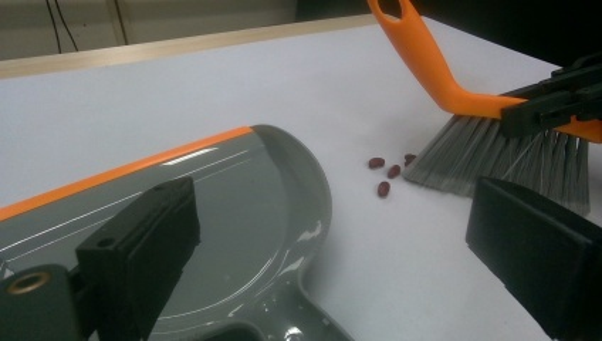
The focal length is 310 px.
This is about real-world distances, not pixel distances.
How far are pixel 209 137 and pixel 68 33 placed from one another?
1.209m

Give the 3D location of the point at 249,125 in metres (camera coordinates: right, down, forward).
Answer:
(-0.045, -0.039, 0.273)

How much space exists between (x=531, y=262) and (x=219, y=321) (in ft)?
0.429

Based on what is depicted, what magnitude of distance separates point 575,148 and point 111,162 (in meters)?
0.340

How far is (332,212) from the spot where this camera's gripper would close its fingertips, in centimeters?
10.0

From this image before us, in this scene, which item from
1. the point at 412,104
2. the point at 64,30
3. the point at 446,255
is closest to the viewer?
the point at 446,255

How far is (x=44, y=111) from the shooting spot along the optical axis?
253 mm

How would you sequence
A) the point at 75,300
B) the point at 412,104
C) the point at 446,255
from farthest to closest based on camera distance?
1. the point at 412,104
2. the point at 446,255
3. the point at 75,300

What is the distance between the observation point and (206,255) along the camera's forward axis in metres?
0.172

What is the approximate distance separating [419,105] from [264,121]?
6.96 inches

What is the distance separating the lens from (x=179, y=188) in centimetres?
8.1

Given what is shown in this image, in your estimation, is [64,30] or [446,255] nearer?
[446,255]

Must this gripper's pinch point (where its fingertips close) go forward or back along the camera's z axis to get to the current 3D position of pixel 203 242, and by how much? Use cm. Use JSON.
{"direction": "forward", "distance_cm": 6.6}

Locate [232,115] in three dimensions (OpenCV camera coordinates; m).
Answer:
(-0.062, -0.049, 0.281)

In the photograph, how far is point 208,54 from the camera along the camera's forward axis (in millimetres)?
370

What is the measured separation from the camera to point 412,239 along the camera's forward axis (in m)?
0.200

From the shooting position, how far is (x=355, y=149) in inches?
10.45

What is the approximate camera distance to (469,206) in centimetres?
22.9

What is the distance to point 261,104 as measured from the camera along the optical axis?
0.303 m

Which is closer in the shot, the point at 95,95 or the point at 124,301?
the point at 124,301

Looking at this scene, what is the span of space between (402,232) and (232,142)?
142 millimetres

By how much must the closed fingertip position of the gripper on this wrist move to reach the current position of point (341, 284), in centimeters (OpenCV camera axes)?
(1.3, 5.7, 5.9)

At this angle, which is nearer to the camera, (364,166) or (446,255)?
(446,255)

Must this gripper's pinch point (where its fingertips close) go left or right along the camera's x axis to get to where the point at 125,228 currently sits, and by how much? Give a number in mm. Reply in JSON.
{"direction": "left", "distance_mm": 46}

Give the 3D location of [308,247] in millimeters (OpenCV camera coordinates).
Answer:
(6, 47, 187)

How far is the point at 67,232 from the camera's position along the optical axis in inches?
6.68

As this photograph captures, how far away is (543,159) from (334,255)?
0.177 m
